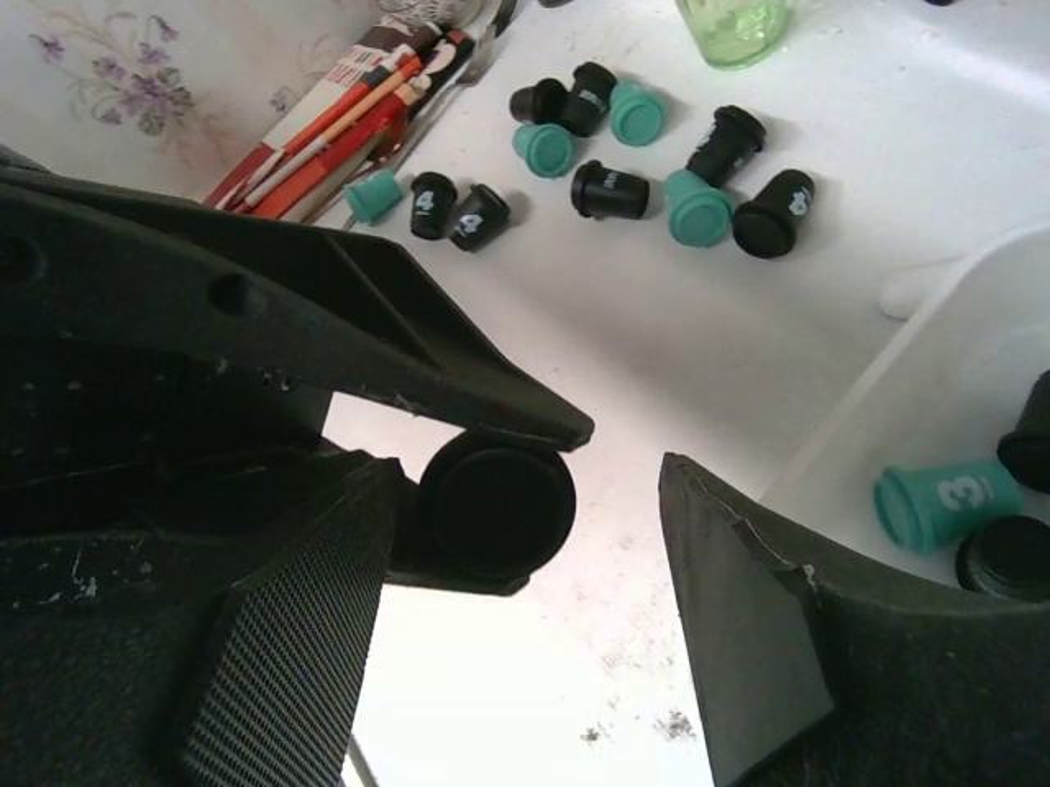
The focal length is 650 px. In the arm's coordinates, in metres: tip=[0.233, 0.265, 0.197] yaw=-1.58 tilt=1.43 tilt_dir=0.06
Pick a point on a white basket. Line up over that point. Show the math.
White basket: at (939, 400)
Where the gripper would land: (505, 475)
Error right in the picture ≈ 0.117 m
Error up in the picture ≈ 0.083 m
Picture right, in the arm's axes = (cos(yaw), sin(yaw)) = (cos(-1.58), sin(-1.58)) = (-0.009, -1.000)
Picture up, in the arm's axes = (-sin(yaw), cos(yaw)) = (1.000, -0.009)
Move = error right × picture right + error up × picture up = 0.117 × (-0.009, -1.000) + 0.083 × (1.000, -0.009) = (0.082, -0.118) m
Goal = tip + move = (0.233, 0.265) + (0.082, -0.118) = (0.315, 0.147) m
Distance to move = √(0.082² + (-0.118)²) = 0.144 m
Lined up to begin with (within 0.02 m)? 0.144 ≥ 0.02, so no
